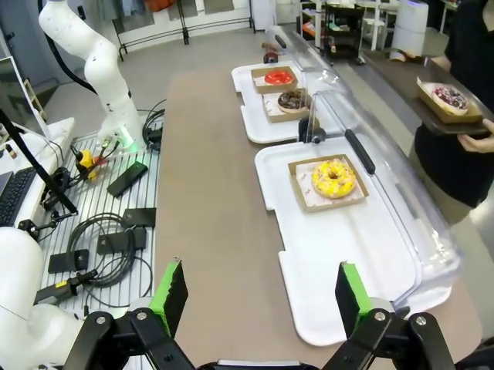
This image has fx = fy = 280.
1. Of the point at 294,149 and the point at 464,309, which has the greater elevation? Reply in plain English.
It's the point at 294,149.
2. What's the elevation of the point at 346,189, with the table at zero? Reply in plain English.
It's 0.031 m up.
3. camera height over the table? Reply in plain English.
It's 0.475 m up.
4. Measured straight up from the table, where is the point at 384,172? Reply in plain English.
Its height is 0.189 m.
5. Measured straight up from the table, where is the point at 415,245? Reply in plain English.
Its height is 0.183 m.
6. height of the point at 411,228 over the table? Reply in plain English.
It's 0.187 m up.
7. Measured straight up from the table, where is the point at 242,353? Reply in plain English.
It's 0.000 m up.
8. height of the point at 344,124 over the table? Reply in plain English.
Its height is 0.183 m.
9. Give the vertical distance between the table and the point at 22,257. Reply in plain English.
It's 0.222 m up.
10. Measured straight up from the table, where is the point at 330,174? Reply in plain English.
Its height is 0.025 m.
